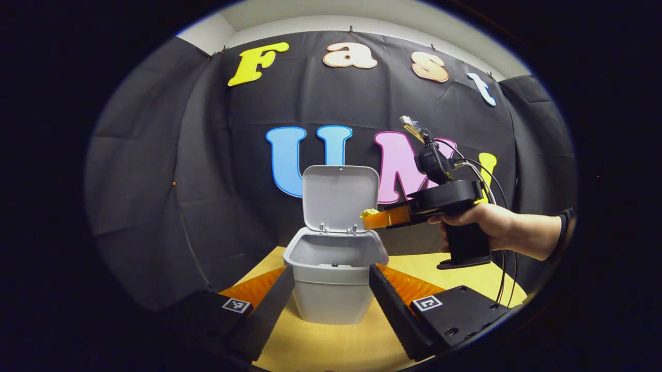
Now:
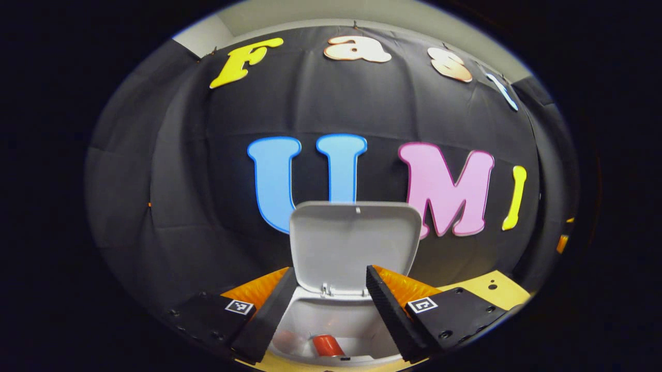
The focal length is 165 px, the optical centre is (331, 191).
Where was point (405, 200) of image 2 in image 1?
[380, 172]
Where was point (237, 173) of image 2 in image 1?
[257, 153]
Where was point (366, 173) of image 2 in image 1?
[352, 152]
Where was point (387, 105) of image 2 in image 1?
[368, 103]
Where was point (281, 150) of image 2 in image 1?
[291, 136]
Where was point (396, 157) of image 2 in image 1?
[373, 142]
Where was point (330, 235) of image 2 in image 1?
[326, 184]
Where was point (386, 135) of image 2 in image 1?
[367, 126]
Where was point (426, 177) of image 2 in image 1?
[395, 157]
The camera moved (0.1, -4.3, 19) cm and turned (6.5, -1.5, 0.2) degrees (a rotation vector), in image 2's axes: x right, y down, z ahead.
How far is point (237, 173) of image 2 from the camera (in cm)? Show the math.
Match in image 1: (257, 153)
Lens distortion: too large to triangulate
Estimated depth ≈ 44.9 cm
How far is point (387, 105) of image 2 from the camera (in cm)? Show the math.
Match in image 1: (368, 103)
Lens distortion: too large to triangulate
Estimated depth ≈ 39.2 cm
